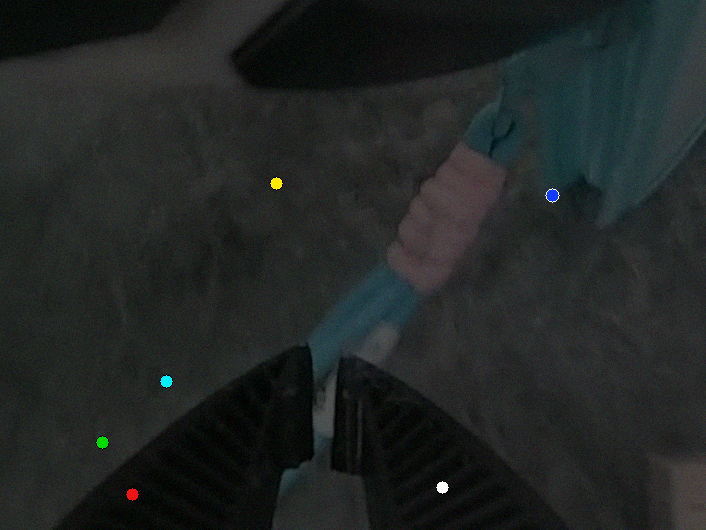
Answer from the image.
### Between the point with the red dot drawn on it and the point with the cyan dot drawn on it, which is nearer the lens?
The point with the red dot drawn on it

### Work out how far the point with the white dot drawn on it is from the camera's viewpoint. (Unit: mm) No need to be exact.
100 millimeters

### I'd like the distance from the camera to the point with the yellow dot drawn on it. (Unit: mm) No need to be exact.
207 millimeters

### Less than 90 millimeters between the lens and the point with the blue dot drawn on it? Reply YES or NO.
NO

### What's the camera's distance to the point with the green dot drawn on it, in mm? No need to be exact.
197 millimeters

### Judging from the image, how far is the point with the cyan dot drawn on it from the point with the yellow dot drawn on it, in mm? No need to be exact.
60 millimeters

